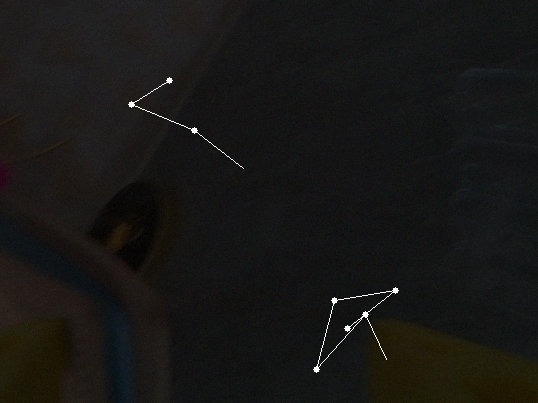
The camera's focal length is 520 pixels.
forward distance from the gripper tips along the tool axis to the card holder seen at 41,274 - 12 millimeters
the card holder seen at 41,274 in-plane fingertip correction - 35 millimeters left, 6 millimeters up
